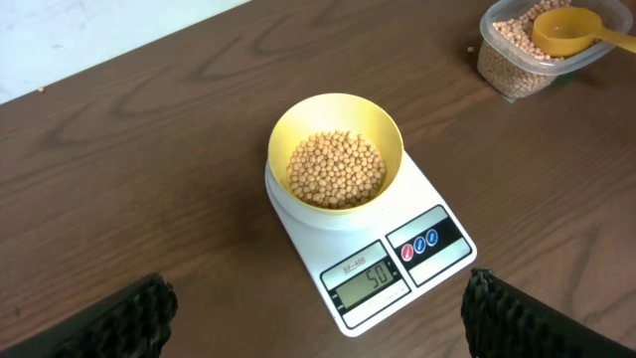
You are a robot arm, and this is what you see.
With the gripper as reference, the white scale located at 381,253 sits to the right.
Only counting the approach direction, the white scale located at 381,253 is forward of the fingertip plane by 0.17 meters.
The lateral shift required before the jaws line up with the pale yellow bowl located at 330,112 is 0.01 meters to the right.
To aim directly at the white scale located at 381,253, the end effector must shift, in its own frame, down.
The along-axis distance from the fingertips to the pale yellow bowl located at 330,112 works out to 0.25 meters.
